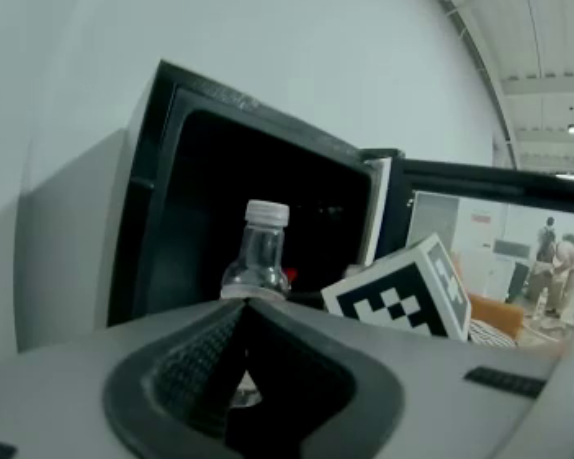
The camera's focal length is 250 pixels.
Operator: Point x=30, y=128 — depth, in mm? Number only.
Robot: 264
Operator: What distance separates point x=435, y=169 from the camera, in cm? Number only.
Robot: 34.2
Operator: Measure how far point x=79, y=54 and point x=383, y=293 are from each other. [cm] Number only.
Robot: 62.7
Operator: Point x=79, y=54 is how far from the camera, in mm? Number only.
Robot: 308
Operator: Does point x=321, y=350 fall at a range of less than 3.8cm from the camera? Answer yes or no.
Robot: No.
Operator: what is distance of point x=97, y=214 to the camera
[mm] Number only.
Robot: 435
